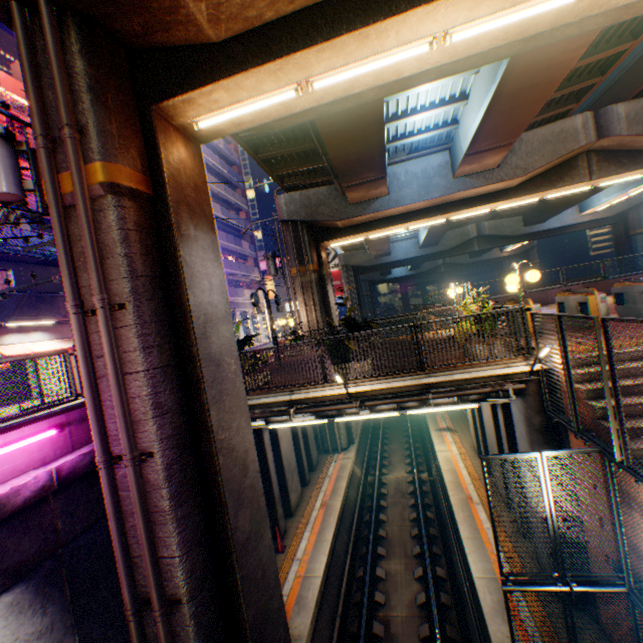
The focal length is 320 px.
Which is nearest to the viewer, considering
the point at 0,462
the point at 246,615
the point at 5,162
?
the point at 0,462

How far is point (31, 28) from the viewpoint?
5.34 meters

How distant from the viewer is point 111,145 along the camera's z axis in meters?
5.32

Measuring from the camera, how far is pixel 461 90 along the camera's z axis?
12133 millimetres

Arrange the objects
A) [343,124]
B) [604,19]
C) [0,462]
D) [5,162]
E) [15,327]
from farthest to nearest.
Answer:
[15,327]
[343,124]
[5,162]
[604,19]
[0,462]

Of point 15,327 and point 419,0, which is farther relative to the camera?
point 15,327

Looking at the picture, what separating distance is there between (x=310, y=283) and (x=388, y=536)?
1273 cm

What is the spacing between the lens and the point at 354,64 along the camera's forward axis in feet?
18.9

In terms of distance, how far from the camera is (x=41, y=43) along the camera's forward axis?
5.31 metres

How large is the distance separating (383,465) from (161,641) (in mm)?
15492

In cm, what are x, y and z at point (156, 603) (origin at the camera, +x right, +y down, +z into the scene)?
(-264, 450, 513)

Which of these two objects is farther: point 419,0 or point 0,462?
point 0,462

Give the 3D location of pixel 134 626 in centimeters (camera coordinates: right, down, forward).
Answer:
(-306, 499, 526)

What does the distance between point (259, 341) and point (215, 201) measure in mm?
17805

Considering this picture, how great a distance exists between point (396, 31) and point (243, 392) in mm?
7359

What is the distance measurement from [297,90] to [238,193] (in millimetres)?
42263

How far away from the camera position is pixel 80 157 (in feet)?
16.7

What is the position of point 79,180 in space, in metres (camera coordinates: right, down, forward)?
(-3.78, -2.21, 5.04)

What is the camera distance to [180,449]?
567cm

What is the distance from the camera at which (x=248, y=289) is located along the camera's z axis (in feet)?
131

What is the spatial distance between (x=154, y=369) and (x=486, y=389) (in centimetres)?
758

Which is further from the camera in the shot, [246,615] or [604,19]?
[604,19]

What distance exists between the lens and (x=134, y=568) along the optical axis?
5391mm
